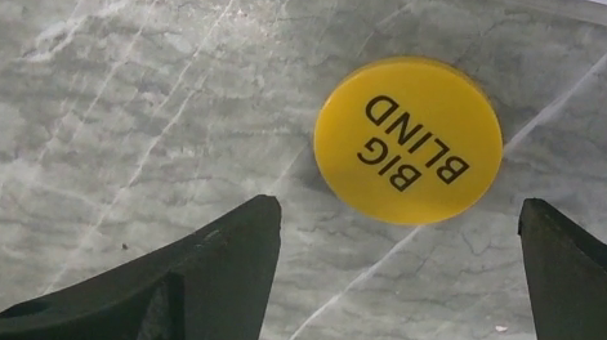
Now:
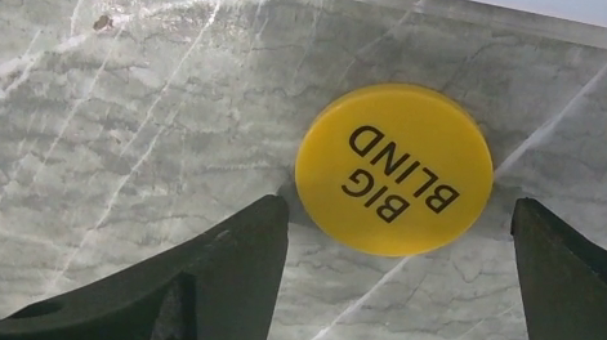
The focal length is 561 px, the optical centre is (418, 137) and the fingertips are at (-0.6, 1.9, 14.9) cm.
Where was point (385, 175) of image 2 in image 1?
[399, 144]
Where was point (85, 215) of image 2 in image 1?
[119, 173]
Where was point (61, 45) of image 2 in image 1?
[102, 10]
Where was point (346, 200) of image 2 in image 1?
[360, 167]
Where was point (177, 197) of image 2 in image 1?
[203, 159]
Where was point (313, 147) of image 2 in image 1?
[332, 114]
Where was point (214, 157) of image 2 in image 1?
[239, 122]
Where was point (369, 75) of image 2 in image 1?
[386, 47]
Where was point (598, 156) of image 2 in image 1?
[606, 135]
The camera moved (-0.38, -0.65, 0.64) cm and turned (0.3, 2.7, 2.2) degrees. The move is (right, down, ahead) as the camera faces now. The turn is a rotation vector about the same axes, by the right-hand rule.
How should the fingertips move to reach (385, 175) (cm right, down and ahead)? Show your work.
Same point in image 1: (399, 144)
Lens distortion: small
With the camera's turn undone = (399, 144) rotated by (-0.3, -2.7, -2.2) degrees = (373, 148)
Shift in y = 148 - 175 = -27 px
Pixels from centre = 148 - 137 = 11 px
Depth = (focal length * move down - pixels from centre * move ahead) / shift = (561 * (-0.65) - 11 * 0.64) / (-27) = (-364.65 - 7.04) / (-27) = -371.69 / (-27) = 13.8 cm
Right of the camera = (x - centre x) * depth / focal length = (385 - 418) * 13.8 / 561 = -0.8 cm
Down from the camera = (y - centre y) * depth / focal length = (175 - 137) * 13.8 / 561 = 0.9 cm
From the fingertips = (right, down, depth) - fingertips = (-0.8, 0.9, 13.8) - (-0.6, 1.9, 14.9) = (-0.2, -1.0, -1.1) cm
Between the fingers? maybe
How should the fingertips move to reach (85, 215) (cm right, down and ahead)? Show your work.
Same point in image 1: (119, 173)
Lens distortion: small
With the camera's turn undone = (119, 173) rotated by (-0.3, -2.7, -2.2) degrees = (86, 189)
Shift in y = 189 - 215 = -26 px
Pixels from centre = 189 - 137 = 52 px
Depth = (focal length * move down - pixels from centre * move ahead) / shift = (561 * (-0.65) - 52 * 0.64) / (-26) = (-364.65 - 33.28) / (-26) = -397.93 / (-26) = 15.3 cm
Right of the camera = (x - centre x) * depth / focal length = (85 - 418) * 15.3 / 561 = -9.1 cm
Down from the camera = (y - centre y) * depth / focal length = (215 - 137) * 15.3 / 561 = 2.1 cm
From the fingertips = (right, down, depth) - fingertips = (-9.1, 2.1, 15.3) - (-0.6, 1.9, 14.9) = (-8.5, 0.2, 0.4) cm
Between the fingers? no
